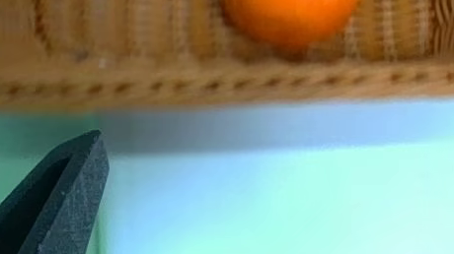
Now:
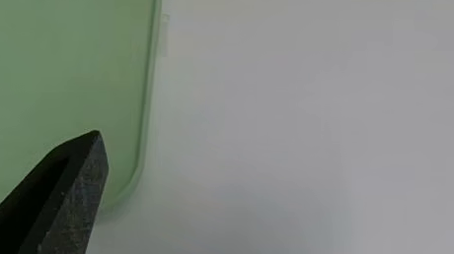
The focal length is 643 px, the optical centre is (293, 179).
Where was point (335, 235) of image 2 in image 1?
out of view
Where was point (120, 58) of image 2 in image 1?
out of view
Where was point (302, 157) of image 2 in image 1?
out of view
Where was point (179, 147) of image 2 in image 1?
out of view
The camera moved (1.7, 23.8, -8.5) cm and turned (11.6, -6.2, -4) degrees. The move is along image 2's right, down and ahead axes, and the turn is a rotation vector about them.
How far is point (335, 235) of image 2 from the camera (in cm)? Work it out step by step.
Match in image 1: out of view, so can't triangulate
Depth by eye ≈ 36.7 cm
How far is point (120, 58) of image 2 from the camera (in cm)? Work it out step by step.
Match in image 1: out of view, so can't triangulate
Depth by eye ≈ 39.9 cm
